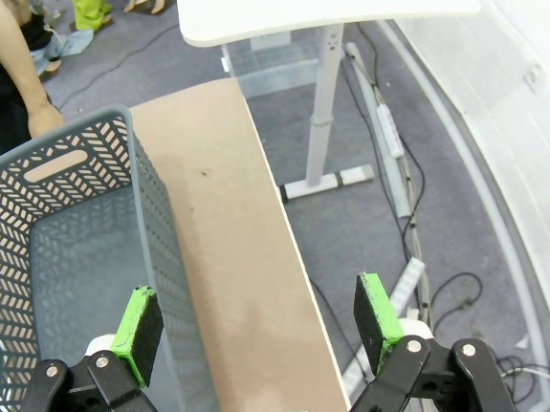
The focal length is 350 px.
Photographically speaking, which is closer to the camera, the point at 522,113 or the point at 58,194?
the point at 58,194

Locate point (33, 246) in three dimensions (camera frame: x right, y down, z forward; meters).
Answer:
(-0.305, 0.050, 0.366)

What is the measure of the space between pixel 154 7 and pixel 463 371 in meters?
2.333

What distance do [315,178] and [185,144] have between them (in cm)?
90.3

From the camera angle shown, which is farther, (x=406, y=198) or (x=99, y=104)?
(x=99, y=104)

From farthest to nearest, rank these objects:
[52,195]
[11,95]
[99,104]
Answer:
[99,104]
[11,95]
[52,195]

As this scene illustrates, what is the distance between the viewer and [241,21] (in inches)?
20.41

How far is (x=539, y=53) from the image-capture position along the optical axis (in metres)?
0.824

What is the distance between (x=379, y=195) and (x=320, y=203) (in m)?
0.239

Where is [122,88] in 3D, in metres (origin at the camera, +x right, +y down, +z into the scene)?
(-0.792, -0.621, 1.643)

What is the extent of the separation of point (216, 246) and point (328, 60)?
566mm

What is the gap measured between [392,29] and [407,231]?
1212mm

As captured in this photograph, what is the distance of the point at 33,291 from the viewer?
1.125ft

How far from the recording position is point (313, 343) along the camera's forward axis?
31.7cm

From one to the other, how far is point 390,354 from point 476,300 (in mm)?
1340

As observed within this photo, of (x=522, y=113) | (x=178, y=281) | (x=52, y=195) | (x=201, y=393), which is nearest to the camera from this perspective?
(x=201, y=393)

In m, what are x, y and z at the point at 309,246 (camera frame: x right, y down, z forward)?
(0.127, 0.148, 1.281)

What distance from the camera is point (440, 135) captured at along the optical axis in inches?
57.32

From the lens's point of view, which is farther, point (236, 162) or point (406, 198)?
point (406, 198)

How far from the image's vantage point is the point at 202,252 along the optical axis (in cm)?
35.9

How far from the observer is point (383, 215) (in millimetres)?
1317

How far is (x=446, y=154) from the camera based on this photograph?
1.415m

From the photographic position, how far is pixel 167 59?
170.1 cm
